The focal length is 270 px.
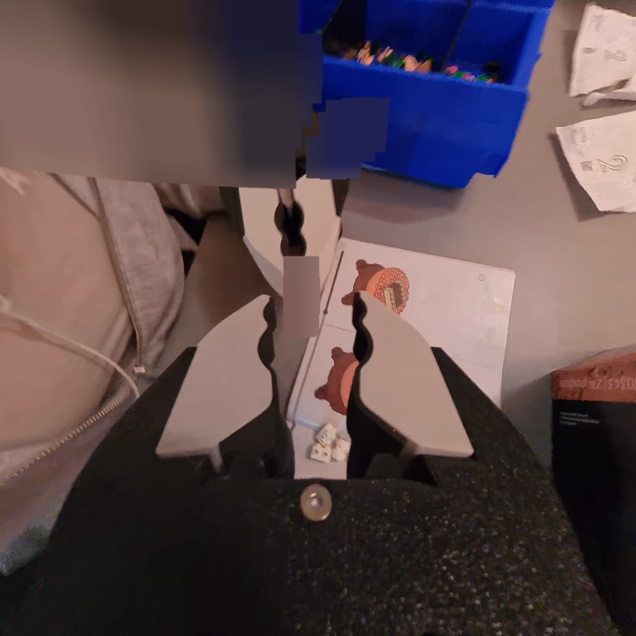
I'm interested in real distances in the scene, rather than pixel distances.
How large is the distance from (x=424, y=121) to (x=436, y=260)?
0.121 meters

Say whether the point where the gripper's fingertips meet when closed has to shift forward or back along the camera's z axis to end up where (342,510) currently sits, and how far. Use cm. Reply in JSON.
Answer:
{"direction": "back", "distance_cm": 9.5}

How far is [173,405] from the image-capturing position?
72 millimetres

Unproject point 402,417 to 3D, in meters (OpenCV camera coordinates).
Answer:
(0.022, 0.026, 0.069)

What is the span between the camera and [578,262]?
255mm

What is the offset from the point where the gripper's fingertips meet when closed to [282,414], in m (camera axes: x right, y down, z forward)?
(-0.032, 0.100, 0.106)

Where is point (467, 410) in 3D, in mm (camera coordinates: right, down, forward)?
(40, 25, 71)

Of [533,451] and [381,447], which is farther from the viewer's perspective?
[533,451]

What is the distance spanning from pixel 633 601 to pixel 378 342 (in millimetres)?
208

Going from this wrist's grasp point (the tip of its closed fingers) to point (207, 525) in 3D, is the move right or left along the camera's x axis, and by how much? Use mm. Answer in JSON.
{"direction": "left", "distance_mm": 18}

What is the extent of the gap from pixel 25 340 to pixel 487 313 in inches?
13.69

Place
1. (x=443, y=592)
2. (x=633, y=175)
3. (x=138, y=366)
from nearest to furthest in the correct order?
(x=443, y=592)
(x=138, y=366)
(x=633, y=175)

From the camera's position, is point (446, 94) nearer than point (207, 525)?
No

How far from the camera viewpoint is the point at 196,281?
298 mm

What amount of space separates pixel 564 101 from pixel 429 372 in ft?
1.379

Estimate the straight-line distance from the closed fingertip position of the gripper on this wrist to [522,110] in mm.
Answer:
207

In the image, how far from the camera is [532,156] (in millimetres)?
289

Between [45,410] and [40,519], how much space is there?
0.621ft

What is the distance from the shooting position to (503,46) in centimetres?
30.4

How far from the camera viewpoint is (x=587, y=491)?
0.179 metres

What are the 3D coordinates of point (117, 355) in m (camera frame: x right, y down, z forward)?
(-0.163, 0.030, 0.216)

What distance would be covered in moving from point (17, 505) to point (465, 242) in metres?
0.421

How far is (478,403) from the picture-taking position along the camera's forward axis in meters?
0.073

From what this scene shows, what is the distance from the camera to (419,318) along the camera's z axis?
10.19 inches

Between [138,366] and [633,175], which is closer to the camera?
[138,366]

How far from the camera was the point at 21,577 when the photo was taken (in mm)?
303

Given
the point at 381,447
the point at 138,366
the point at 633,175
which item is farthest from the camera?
the point at 633,175
